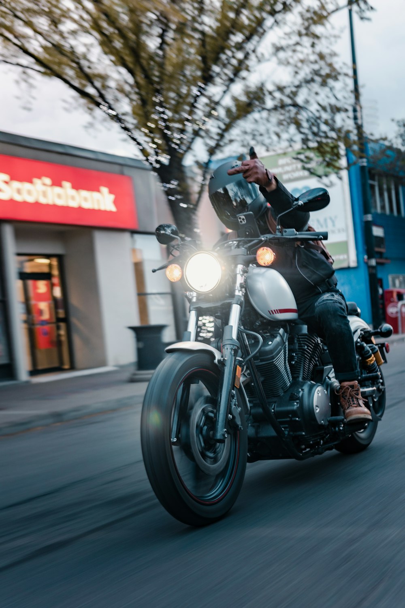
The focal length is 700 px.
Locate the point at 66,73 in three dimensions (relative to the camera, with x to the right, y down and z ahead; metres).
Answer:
(-2.29, -3.89, 11.83)

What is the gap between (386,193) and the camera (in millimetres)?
29891

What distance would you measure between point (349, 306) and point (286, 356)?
125cm

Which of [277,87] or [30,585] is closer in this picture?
[30,585]

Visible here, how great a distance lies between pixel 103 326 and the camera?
15.1 meters

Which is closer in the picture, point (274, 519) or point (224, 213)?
point (274, 519)

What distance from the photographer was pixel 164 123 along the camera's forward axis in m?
11.7

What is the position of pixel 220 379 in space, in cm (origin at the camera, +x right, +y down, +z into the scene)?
(8, 36, 330)

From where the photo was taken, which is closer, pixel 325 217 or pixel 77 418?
pixel 77 418

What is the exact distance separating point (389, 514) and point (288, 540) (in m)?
0.57

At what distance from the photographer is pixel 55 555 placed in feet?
10.1

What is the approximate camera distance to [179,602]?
240 centimetres

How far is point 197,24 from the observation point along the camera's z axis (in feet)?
36.2

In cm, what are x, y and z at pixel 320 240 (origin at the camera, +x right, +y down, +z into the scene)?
(69, -37, 407)

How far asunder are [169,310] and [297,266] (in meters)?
13.3

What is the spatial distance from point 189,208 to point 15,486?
7857mm

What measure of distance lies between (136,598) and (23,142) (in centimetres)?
1215

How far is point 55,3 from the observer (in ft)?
35.6

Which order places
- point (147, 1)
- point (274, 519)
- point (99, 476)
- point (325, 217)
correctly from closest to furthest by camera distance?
1. point (274, 519)
2. point (99, 476)
3. point (147, 1)
4. point (325, 217)

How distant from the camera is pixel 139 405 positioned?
937 cm

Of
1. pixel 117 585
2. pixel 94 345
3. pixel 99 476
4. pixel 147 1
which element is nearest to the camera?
pixel 117 585

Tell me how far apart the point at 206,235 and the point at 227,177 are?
15.0 metres

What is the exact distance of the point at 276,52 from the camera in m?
12.0
